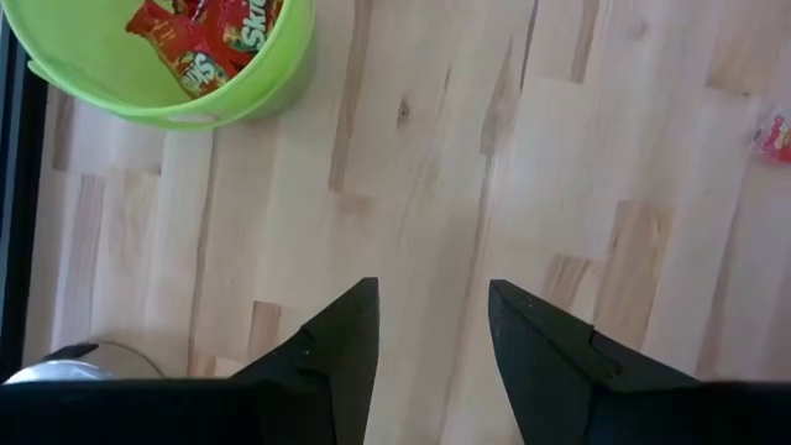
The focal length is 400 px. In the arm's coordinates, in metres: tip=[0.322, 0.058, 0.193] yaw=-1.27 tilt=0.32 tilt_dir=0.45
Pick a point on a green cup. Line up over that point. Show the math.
Green cup: at (100, 62)
Going straight down, the gripper lands at: (426, 242)
Gap right in the image: about -0.186 m
Gap up in the image: about 0.109 m
Image right, in the arm's axes = (cos(yaw), sin(yaw)) = (cos(-1.27), sin(-1.27)) = (0.296, -0.955)
Image up, in the arm's axes = (-sin(yaw), cos(yaw)) = (0.955, 0.296)
Move = gap right * image right + gap up * image up = -0.186 * (0.296, -0.955) + 0.109 * (0.955, 0.296) = (0.049, 0.210) m
New position = tip + move = (0.322, 0.058) + (0.049, 0.210) = (0.371, 0.268) m
Length of the move = sqrt(0.049^2 + 0.210^2) = 0.216 m
Lined up to begin with (within 0.02 m)? 0.216 >= 0.02, so no
